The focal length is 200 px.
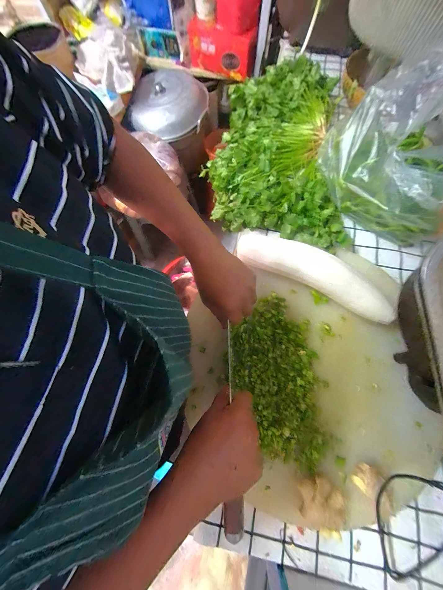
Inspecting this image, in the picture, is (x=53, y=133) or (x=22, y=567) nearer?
(x=22, y=567)

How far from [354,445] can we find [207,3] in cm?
154.9

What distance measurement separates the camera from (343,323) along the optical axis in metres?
0.368

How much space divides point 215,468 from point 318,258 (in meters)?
0.320

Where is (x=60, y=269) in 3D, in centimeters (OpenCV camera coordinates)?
(-10.1, -1.6, 12.5)

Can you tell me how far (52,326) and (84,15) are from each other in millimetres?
1634

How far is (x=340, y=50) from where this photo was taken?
1.963 ft

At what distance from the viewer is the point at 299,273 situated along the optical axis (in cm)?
34.8

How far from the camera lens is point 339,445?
12.23 inches

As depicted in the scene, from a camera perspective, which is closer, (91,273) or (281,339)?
(91,273)

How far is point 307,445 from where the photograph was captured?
1.015ft

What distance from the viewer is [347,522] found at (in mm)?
275

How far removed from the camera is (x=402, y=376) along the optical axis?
0.335m

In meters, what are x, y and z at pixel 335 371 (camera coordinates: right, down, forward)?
(0.197, 0.132, 0.345)

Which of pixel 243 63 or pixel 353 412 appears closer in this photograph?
pixel 353 412

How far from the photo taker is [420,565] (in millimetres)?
281

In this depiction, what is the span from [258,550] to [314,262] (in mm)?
440

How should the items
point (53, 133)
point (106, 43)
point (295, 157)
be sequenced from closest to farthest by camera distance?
point (53, 133) < point (295, 157) < point (106, 43)

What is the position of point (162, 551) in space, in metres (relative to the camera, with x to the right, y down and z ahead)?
(-0.053, 0.230, 0.178)

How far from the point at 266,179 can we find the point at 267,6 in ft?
2.895

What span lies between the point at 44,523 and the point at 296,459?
321mm

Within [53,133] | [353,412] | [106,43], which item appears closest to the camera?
[53,133]

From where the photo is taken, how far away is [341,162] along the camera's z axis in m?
0.392
